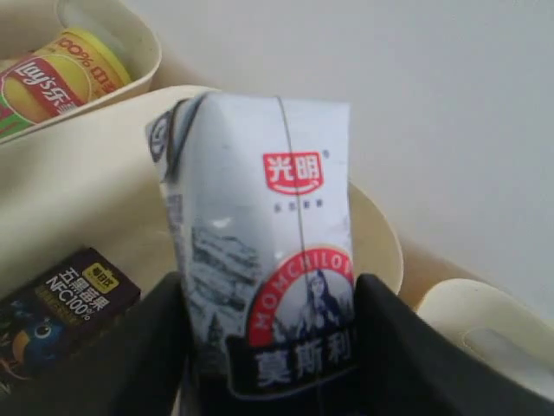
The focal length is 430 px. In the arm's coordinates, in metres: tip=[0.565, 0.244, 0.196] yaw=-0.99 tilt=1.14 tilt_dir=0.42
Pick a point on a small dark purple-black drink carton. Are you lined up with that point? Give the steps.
Small dark purple-black drink carton: pixel (61, 308)
Where the gripper would land, going straight down: (274, 302)
Error right in the picture ≈ -0.076 m
Error up in the picture ≈ 0.065 m
Picture right, in the arm's axes = (cos(yaw), sin(yaw)) = (cos(-0.99), sin(-0.99)) = (0.549, -0.836)
Picture up, in the arm's axes = (-sin(yaw), cos(yaw)) = (0.836, 0.549)
Move = error right * picture right + error up * picture up = -0.076 * (0.549, -0.836) + 0.065 * (0.836, 0.549) = (0.013, 0.099) m
Target = tip + move = (0.565, 0.244) + (0.013, 0.099) = (0.578, 0.343) m
Length of the move = sqrt(0.013^2 + 0.099^2) = 0.100 m
Lined up (within 0.02 m)? 0.100 >= 0.02, so no
